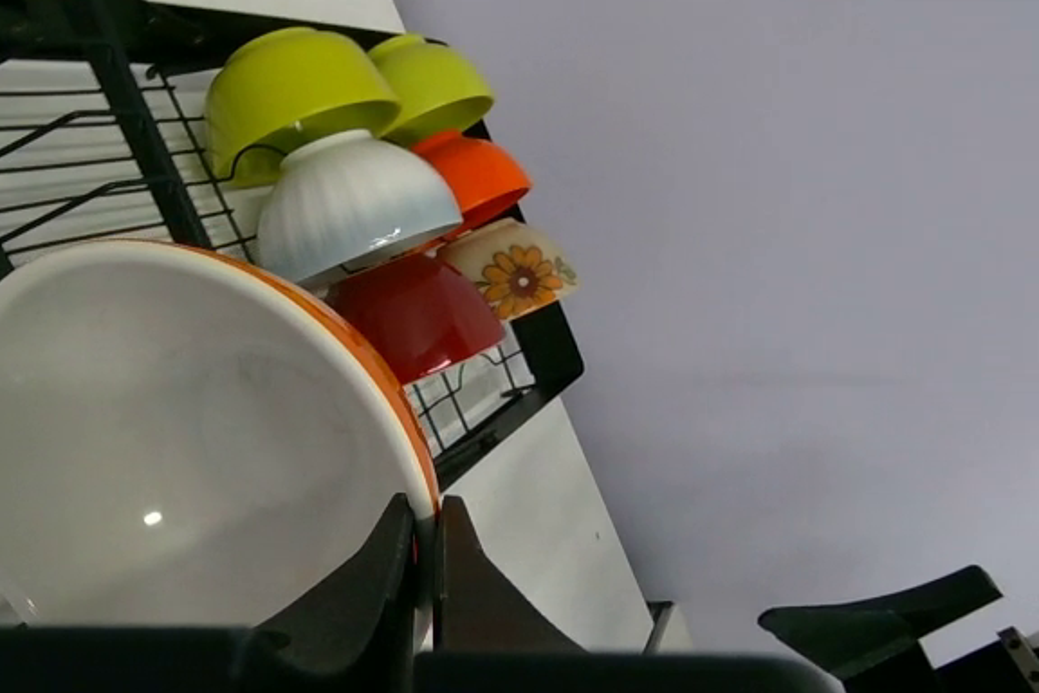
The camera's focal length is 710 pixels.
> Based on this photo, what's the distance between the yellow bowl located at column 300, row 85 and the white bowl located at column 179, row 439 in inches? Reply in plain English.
My estimate is 9.5 in.
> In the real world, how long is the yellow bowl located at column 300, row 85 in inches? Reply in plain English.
It comes to about 3.6 in.
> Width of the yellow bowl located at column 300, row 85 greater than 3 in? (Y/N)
N.
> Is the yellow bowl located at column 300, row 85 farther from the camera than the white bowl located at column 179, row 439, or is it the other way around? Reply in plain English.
the yellow bowl
